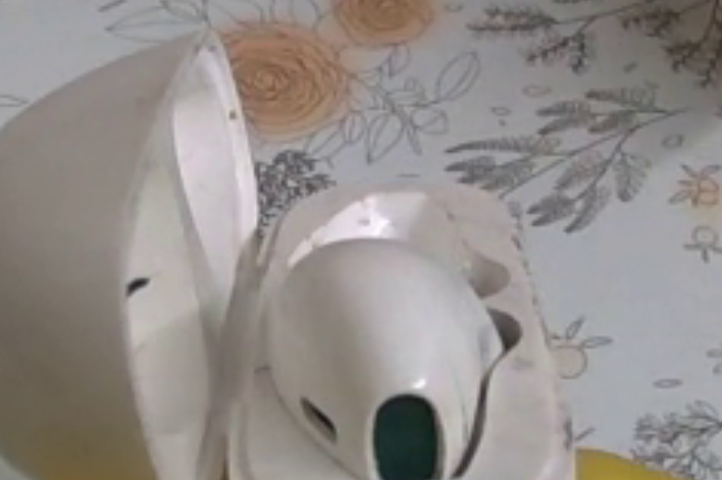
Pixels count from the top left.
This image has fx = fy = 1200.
The physical width of the earbud at column 387, row 347 comes out to 1.3 cm.
The direct distance between the earbud at column 387, row 347 and the lid at column 93, row 230 works out to 1.7 cm.
The scene depth at the lid at column 93, row 230 is 6.1 cm.
The z-distance from the camera to the earbud at column 387, row 347 is 6.4 cm.
